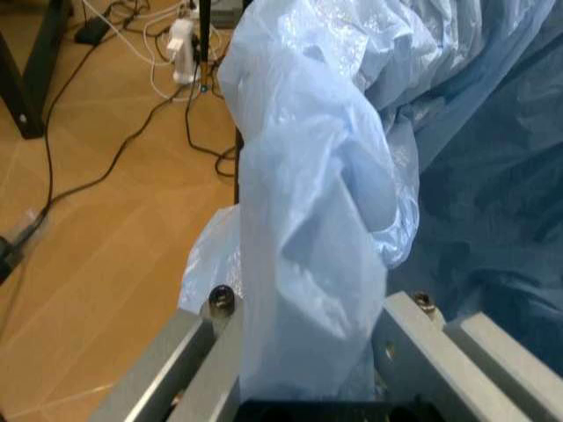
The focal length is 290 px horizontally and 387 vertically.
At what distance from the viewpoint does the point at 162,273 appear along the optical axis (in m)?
0.704

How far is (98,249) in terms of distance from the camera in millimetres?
723

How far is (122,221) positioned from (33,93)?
51.0 cm

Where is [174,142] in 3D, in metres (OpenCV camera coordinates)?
(-0.354, -0.179, 0.951)

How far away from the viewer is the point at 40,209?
0.765m

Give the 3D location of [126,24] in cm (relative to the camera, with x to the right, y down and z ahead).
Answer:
(-73.0, -67.5, 133.6)

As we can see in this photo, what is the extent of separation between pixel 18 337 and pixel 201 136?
61.8cm

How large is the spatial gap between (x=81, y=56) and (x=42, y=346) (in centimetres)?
95.2

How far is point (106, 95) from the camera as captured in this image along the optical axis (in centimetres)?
104.7

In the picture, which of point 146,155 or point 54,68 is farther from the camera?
point 54,68

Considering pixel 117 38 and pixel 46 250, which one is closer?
pixel 46 250

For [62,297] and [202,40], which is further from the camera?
[202,40]

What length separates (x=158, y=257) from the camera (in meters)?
0.728

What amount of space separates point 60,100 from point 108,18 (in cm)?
51.8

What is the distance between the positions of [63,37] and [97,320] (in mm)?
1088

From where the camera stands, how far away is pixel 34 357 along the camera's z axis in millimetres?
583

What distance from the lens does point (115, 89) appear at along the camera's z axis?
42.11 inches

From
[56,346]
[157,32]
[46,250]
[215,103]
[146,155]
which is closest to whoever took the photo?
[56,346]

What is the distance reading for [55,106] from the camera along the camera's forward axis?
98.4 centimetres

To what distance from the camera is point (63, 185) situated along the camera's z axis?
2.672 feet

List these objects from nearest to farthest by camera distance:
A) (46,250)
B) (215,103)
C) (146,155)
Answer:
(46,250) → (146,155) → (215,103)

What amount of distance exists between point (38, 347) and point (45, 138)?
55.6 centimetres

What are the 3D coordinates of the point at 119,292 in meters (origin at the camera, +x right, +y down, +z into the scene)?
(-0.381, 0.139, 0.671)
